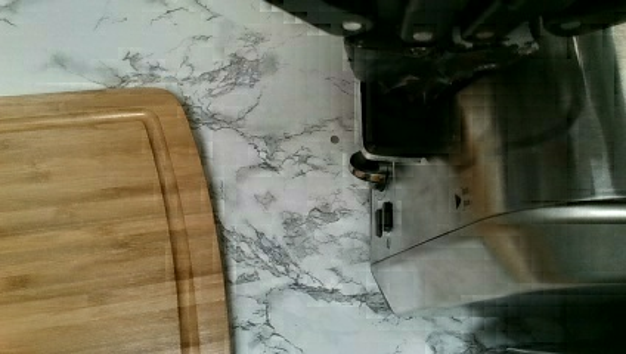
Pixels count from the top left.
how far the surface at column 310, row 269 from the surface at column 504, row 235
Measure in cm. 16 cm.
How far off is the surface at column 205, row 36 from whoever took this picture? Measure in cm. 33 cm.
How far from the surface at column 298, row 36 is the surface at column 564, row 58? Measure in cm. 23 cm.
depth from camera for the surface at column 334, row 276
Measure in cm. 29 cm.
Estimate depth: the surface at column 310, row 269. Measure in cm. 29 cm.
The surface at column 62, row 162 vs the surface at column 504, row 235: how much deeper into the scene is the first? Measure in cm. 12 cm.
